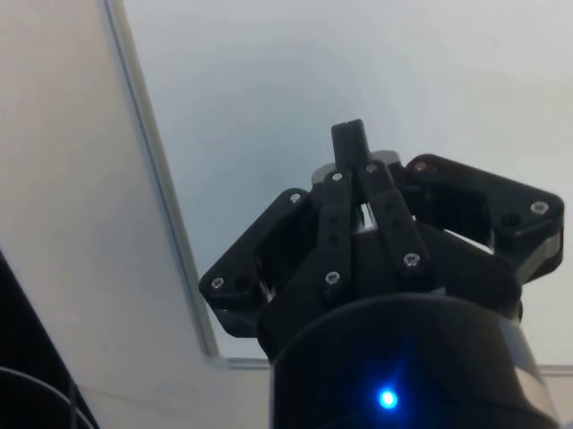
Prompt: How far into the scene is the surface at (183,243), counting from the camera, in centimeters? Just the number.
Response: 46.4

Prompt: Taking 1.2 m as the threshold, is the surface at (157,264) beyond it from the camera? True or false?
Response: False

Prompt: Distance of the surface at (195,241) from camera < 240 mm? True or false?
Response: False

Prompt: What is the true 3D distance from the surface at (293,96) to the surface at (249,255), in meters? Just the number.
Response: 0.214

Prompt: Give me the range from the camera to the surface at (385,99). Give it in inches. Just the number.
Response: 13.9

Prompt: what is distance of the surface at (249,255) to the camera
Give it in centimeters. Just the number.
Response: 16.7

